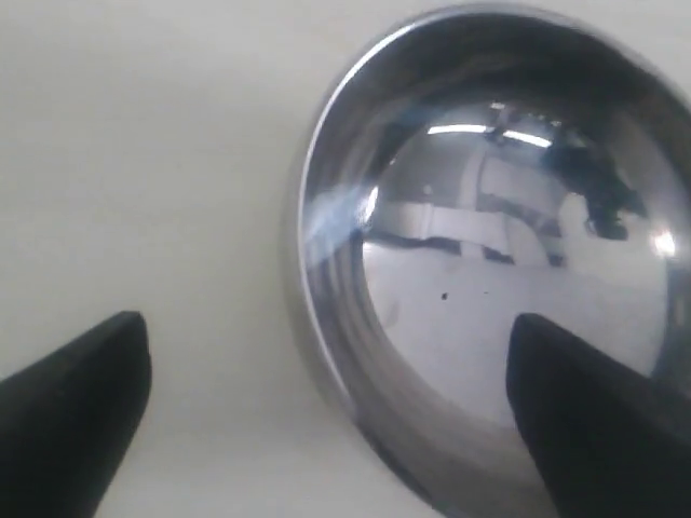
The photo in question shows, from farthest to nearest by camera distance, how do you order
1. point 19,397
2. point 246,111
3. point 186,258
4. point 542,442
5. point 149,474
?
1. point 246,111
2. point 186,258
3. point 149,474
4. point 542,442
5. point 19,397

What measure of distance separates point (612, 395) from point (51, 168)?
176mm

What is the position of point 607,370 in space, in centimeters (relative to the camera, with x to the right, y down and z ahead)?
(4.7, 2.4, 9.5)

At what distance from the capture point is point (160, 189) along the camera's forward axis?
0.188 metres

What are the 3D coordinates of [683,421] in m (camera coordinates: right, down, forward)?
(0.050, 0.027, 0.078)

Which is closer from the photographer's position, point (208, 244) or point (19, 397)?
point (19, 397)

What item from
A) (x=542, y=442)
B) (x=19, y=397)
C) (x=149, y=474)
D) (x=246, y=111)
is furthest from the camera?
(x=246, y=111)

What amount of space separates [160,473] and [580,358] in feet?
0.418

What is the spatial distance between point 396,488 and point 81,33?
197 mm

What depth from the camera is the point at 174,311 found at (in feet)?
0.581

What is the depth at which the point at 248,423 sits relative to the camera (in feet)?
0.568

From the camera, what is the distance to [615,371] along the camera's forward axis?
0.312 feet

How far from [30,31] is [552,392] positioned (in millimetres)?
205

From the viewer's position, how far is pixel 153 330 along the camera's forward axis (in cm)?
17.4

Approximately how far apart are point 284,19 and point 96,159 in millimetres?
96

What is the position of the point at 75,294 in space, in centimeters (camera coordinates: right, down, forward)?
(-8.5, 1.9, 17.1)

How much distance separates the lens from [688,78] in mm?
280

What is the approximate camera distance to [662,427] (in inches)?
2.99

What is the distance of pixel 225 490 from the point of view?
0.166 metres

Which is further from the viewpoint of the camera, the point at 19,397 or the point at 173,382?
the point at 173,382

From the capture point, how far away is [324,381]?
0.600ft

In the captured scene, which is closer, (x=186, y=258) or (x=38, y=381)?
(x=38, y=381)

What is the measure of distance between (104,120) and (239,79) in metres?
0.052
